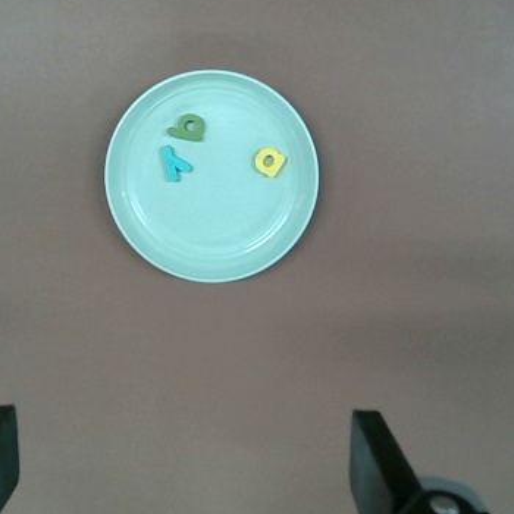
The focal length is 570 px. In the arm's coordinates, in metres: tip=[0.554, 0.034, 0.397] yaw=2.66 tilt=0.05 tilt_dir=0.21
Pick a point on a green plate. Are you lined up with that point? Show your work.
Green plate: at (210, 228)
Where the gripper would land: (227, 216)
Gap right in the image: about -0.017 m
Gap up in the image: about -0.011 m
Image right, in the arm's axes = (cos(yaw), sin(yaw)) = (cos(2.66), sin(2.66)) = (-0.886, 0.463)
Image up, in the arm's axes = (-sin(yaw), cos(yaw)) = (-0.463, -0.886)
Move = gap right * image right + gap up * image up = -0.017 * (-0.886, 0.463) + (-0.011) * (-0.463, -0.886) = (0.020, 0.002) m
New position = tip + move = (0.554, 0.034) + (0.020, 0.002) = (0.574, 0.036) m
Distance to move = sqrt(0.020^2 + 0.002^2) = 0.02010 m
Lined up (within 0.02 m)? 0.02010 >= 0.02, so no
